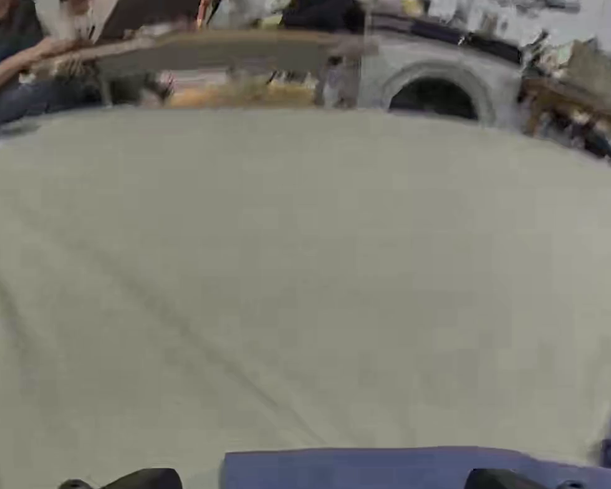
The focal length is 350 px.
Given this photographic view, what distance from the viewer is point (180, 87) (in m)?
1.53

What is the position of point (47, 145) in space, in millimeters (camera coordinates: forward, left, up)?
(568, 498, 215)

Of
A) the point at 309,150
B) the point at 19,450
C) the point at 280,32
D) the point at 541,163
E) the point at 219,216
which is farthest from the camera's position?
the point at 280,32

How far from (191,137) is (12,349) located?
45.5cm

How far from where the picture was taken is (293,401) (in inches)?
7.52

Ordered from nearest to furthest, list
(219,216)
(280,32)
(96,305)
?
1. (96,305)
2. (219,216)
3. (280,32)

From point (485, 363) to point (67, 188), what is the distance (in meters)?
0.51

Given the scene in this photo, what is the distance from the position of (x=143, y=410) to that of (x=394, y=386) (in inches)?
6.07

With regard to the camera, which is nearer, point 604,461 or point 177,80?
point 604,461

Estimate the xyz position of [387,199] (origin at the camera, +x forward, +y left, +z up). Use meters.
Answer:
(0.417, -0.097, 0.055)

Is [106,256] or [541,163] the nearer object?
[106,256]

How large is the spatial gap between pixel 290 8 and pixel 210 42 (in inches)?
12.55

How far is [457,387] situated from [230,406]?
0.477ft

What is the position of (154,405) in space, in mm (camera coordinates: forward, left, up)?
(180, 90, -91)

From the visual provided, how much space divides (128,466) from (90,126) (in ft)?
2.44

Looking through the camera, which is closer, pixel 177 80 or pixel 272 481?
pixel 272 481

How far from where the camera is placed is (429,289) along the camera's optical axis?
0.933 feet

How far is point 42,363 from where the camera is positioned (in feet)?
0.63

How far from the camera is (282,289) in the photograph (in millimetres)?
271

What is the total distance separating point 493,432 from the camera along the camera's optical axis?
176 mm

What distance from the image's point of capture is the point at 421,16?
0.99 meters

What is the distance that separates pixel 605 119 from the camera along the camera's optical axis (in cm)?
105.9

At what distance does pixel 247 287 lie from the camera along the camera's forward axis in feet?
0.89
